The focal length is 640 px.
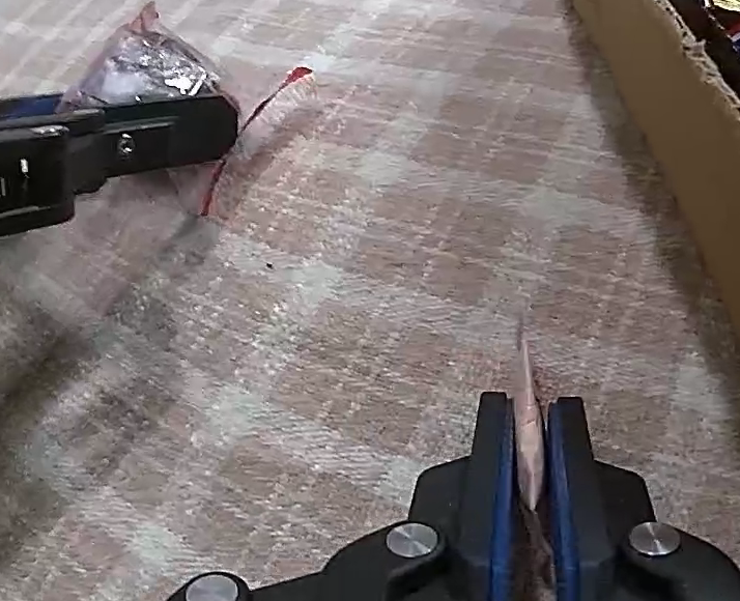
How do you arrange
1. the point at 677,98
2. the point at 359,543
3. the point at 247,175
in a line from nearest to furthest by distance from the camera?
the point at 359,543, the point at 677,98, the point at 247,175

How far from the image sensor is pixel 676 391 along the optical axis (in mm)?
121

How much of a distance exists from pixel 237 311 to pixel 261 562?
2.52 inches

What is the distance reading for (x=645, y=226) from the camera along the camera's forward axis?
14.3cm

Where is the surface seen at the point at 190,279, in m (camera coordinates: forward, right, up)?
(0.174, -0.051, 0.005)

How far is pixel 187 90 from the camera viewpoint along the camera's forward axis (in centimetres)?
17.8

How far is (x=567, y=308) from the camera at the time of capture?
138 mm

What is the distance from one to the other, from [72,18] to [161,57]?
16.8 centimetres

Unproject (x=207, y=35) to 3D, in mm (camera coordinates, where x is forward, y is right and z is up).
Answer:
(241, -71, 105)

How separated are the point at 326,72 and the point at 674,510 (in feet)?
0.56

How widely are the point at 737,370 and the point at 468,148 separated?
0.09 m

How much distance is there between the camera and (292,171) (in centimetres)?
18.5

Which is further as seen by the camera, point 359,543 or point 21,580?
point 21,580

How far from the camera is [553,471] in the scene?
95 millimetres

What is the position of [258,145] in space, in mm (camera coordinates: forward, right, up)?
(195, -36, 47)

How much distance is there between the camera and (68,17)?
0.984 feet

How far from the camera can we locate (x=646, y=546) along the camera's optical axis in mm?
72

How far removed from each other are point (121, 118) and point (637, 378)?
139 millimetres

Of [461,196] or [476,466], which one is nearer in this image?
[476,466]

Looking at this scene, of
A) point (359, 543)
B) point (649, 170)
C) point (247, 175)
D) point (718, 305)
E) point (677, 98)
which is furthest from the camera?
point (247, 175)

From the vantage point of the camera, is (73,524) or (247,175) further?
(247,175)

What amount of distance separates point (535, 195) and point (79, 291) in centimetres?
13.8

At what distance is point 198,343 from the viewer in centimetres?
16.1
